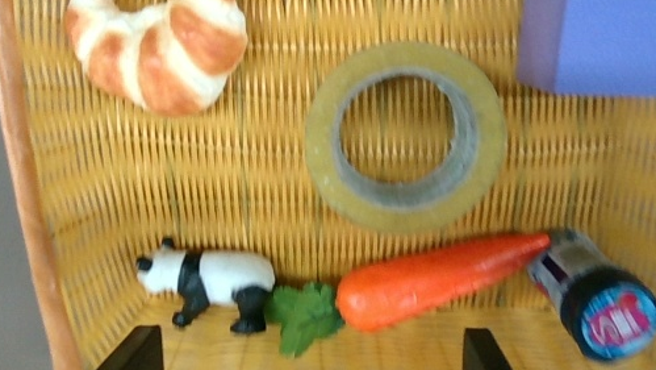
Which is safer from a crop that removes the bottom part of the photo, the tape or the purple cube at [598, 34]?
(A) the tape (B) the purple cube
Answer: B
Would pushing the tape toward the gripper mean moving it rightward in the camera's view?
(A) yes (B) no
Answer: B
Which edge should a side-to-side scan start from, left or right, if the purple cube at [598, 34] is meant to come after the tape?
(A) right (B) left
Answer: B
